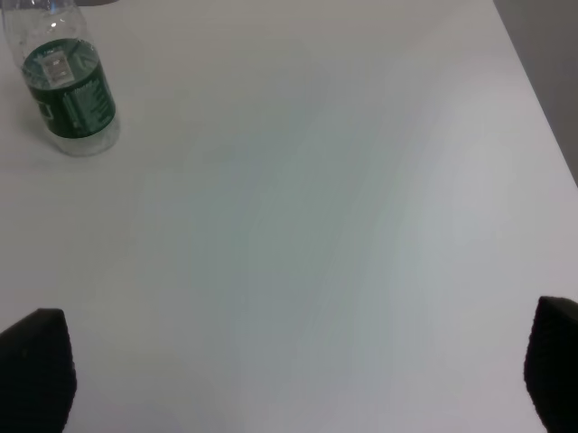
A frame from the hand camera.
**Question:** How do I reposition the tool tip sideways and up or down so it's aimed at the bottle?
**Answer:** Shift it 149 mm to the left and 32 mm up.

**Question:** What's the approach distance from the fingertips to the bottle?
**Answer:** 285 mm forward.

